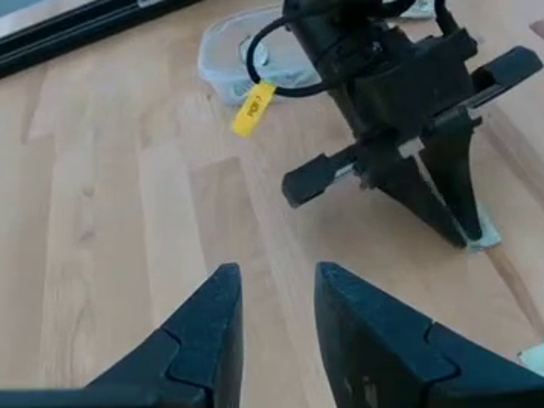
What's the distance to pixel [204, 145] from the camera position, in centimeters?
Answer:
Estimated at 45.8 centimeters.
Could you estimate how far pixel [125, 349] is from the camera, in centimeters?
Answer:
Looks like 35.1 centimeters.
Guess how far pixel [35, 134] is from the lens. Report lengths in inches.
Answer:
Maybe 20.9 inches.
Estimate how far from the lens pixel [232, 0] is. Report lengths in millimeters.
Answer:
601 millimeters from the camera.
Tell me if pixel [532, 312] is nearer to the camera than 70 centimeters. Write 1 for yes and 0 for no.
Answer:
1
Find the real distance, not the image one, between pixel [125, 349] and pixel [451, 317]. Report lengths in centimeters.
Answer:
I get 22.2 centimeters.
